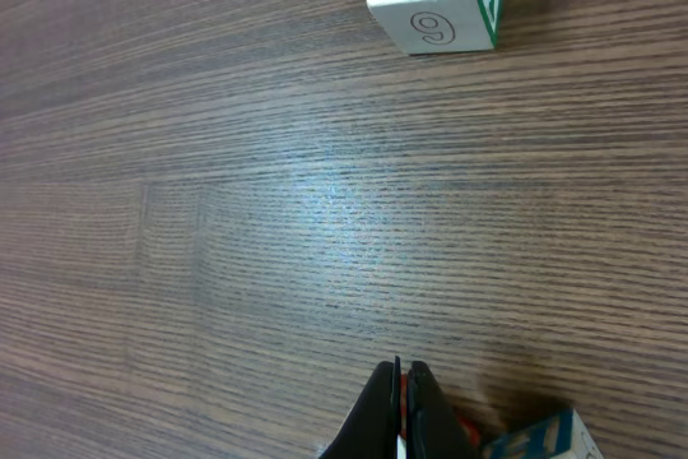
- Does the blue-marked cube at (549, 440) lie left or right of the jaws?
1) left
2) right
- 2) right
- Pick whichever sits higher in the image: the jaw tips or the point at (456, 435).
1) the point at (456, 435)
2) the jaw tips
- 2) the jaw tips
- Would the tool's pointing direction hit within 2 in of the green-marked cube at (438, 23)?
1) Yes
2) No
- 2) No
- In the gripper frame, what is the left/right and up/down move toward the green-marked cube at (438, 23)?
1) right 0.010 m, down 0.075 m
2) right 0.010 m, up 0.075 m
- 2) right 0.010 m, up 0.075 m
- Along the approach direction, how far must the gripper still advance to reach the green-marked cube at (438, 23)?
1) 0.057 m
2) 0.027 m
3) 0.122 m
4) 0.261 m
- 1) 0.057 m
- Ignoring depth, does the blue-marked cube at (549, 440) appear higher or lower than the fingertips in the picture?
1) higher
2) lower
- 2) lower
